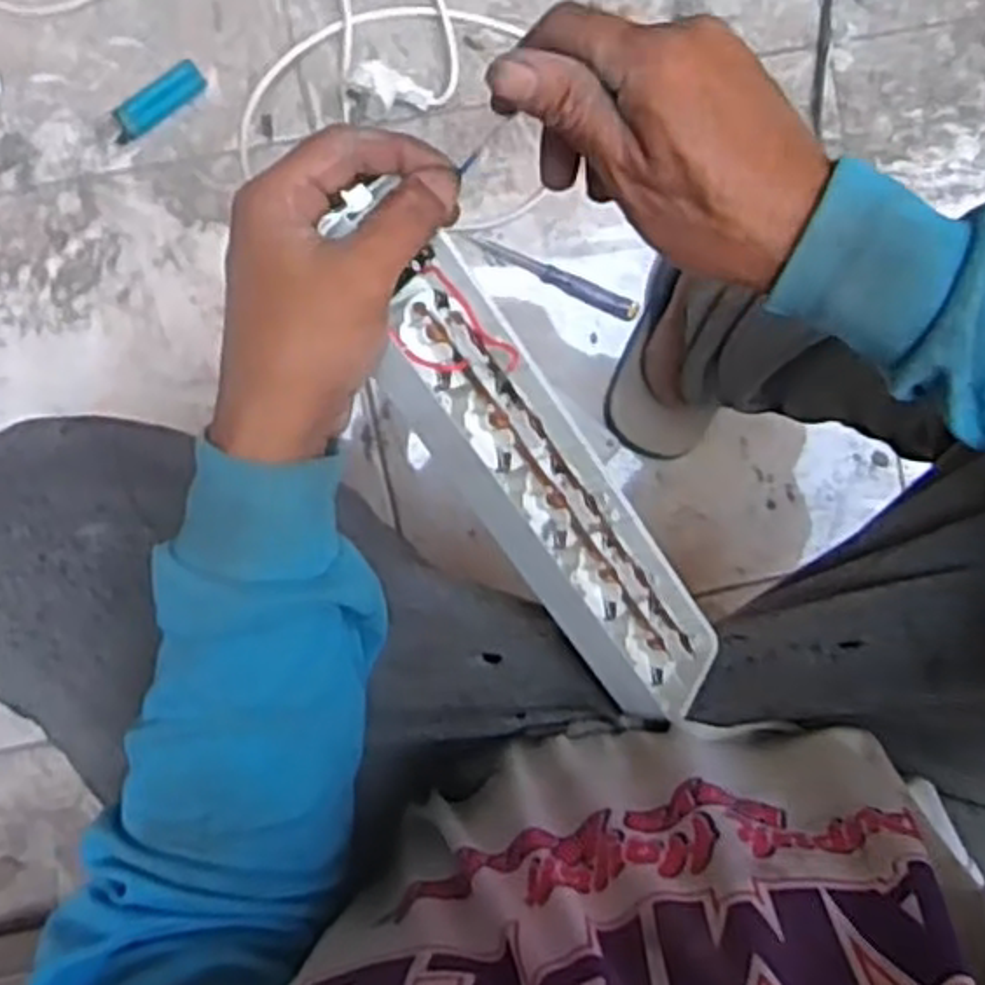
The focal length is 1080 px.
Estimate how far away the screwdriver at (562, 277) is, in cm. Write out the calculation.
Opposite edges: (467, 237), (636, 315)
Real size across the line of sight: about 14.1 cm
Apparent size = sqrt((636 - 467)^2 + (315 - 237)^2) = 186 px
Depth = focal length * real size / apparent size = 1080 * 14.1 / 186 = 81.9 cm
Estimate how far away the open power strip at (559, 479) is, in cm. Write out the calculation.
Opposite edges: (402, 294), (686, 714)
Real size across the line of sight: about 22.0 cm
Apparent size = sqrt((686 - 402)^2 + (714 - 294)^2) = 507 px
Depth = focal length * real size / apparent size = 1080 * 22.0 / 507 = 46.9 cm
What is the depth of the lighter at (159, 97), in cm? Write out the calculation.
Opposite edges: (115, 140), (205, 77)
Real size across the line of sight: about 7.8 cm
Apparent size = sqrt((205 - 115)^2 + (140 - 77)^2) = 110 px
Depth = focal length * real size / apparent size = 1080 * 7.8 / 110 = 76.6 cm
